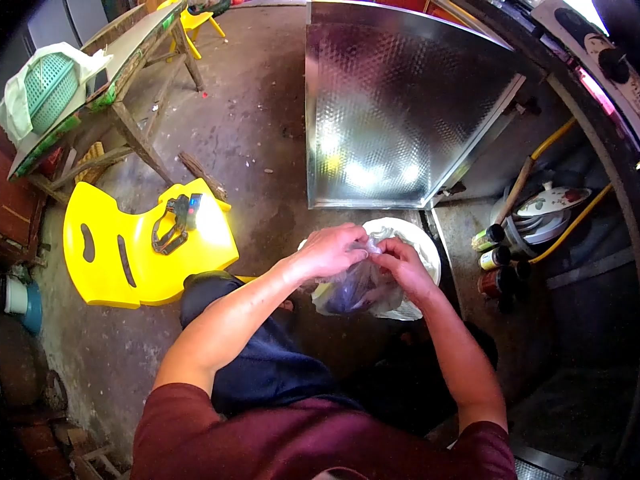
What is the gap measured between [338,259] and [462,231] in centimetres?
56.8

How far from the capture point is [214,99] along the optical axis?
1017 millimetres

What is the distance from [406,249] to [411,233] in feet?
1.223

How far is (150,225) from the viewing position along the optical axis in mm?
524

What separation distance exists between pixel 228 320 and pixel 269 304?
0.213ft

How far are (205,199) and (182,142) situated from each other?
60.8cm

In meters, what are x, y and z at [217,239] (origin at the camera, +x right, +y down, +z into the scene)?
(-0.242, 0.000, 0.543)

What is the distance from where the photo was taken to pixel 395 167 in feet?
2.541

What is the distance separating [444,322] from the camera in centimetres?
31.7

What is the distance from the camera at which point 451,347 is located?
0.302m

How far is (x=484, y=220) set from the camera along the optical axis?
0.724 metres

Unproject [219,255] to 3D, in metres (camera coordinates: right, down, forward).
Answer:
(-0.231, 0.035, 0.528)

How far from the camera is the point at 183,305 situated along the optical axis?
1.095 ft

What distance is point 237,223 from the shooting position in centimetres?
82.7

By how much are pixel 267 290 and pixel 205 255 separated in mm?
281

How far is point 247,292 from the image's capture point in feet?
1.026

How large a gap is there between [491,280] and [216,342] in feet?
2.363

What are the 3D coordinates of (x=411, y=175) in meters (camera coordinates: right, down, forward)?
(0.311, -0.222, 0.776)
